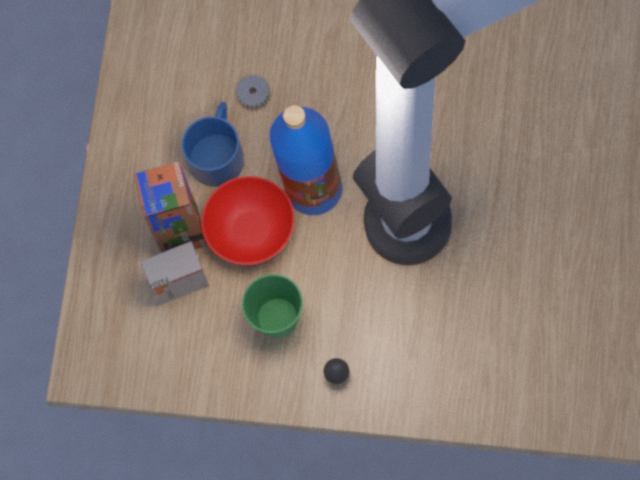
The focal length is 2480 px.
Input: what is distance between the spot at pixel (381, 190) and the bowl @ (248, 220)
Tell me briefly.
Output: Straight line: 1.0 ft.
Input: How far does the mug @ (213, 149) sit from the cup @ (273, 305)? Tell me briefly.
Output: roughly 0.9 ft
Input: Estimate how far from the lens the mug @ (213, 149) is. Tell me briefly.
Output: I'd say 12.6 ft.
Input: What is the distance between the spot at pixel (366, 206) and the ball @ (336, 371), measured point to point? Tell me briefly.
Output: Roughly 0.9 ft.
Input: Measure the straight-line distance from the spot at pixel (217, 424) to the spot at pixel (365, 70). Tell me briefly.
Output: I'd say 3.2 ft.
Input: How far away from the viewer does the spot at pixel (366, 206) sit? Tell me briefly.
Output: The depth is 12.3 ft.
Input: Where along the depth axis is the ball @ (336, 371), counting from the camera? Tell me briefly.
Output: Approximately 12.1 ft.
